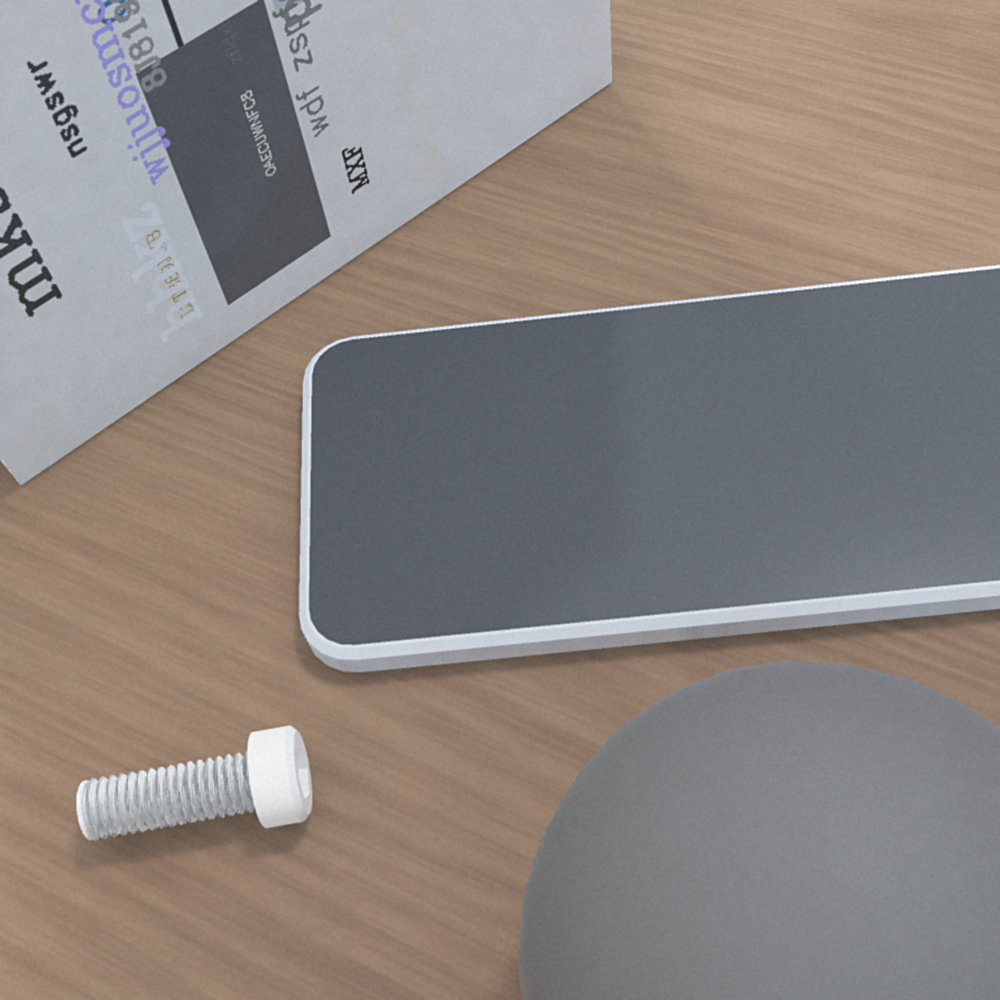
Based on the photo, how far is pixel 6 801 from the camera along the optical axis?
232 mm

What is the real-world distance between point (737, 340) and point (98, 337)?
0.121m

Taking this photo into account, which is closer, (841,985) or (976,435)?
(841,985)

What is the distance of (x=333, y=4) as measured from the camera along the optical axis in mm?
243

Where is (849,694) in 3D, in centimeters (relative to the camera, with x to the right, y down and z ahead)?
(4.1, 2.3, 15.8)

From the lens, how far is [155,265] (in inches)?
9.99

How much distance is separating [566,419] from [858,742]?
11.5cm

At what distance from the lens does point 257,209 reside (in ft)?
0.860

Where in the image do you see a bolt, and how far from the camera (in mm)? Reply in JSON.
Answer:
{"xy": [204, 790], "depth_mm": 218}

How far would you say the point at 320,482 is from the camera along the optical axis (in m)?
0.251

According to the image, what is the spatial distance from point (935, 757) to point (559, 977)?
4.9 centimetres

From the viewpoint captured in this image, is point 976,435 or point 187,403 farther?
point 187,403

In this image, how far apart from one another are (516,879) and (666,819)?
73 millimetres

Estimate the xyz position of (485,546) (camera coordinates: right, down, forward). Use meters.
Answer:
(-0.003, 0.008, 0.240)

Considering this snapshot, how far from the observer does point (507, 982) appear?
208mm

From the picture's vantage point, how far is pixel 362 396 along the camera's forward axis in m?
0.261

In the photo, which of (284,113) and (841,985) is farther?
(284,113)

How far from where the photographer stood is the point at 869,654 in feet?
0.759
